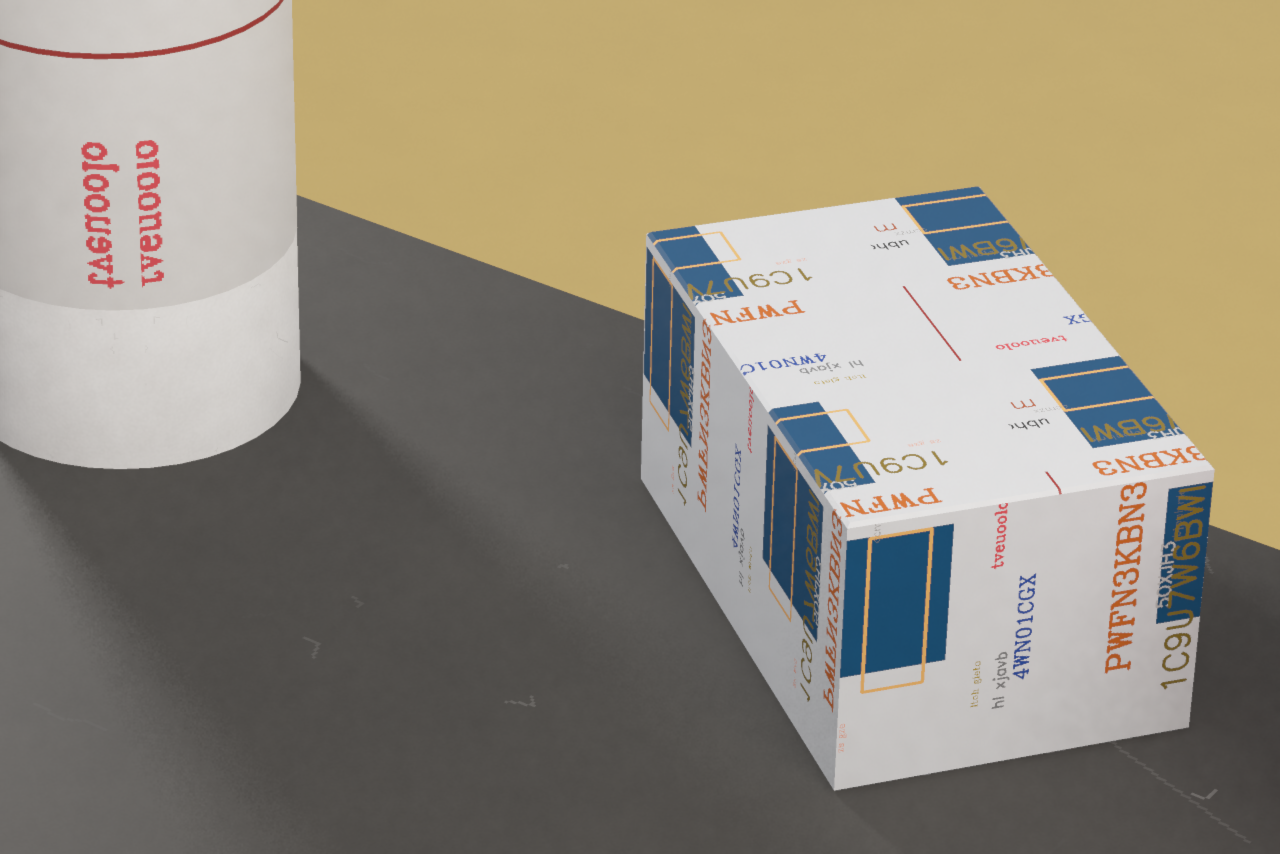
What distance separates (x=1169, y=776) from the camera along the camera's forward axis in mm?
880

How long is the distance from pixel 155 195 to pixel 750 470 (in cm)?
14.5

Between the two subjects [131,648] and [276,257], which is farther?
[276,257]

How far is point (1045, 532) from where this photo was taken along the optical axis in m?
0.857

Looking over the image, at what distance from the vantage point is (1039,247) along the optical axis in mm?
2946

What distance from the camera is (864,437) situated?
2.849 feet

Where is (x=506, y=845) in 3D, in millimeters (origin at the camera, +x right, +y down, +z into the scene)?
(-26, 81, 856)

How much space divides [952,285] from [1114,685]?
0.312 ft

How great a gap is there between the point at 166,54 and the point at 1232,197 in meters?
2.149

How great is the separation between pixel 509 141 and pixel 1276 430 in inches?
24.10

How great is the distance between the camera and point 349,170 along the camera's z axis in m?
3.022

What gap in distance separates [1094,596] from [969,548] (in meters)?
0.032

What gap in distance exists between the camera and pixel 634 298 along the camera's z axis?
287.6 centimetres

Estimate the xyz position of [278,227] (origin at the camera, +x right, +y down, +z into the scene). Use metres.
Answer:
(-0.079, -0.044, 0.968)

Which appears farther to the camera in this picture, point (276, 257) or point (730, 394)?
point (276, 257)

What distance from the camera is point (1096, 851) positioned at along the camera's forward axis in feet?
2.815

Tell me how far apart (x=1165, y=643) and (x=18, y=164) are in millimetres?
263

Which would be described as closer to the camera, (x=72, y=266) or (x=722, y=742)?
(x=722, y=742)

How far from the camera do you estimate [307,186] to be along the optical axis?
9.844ft

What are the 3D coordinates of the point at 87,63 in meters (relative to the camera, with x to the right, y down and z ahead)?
(-0.115, -0.076, 0.922)

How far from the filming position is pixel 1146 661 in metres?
0.881
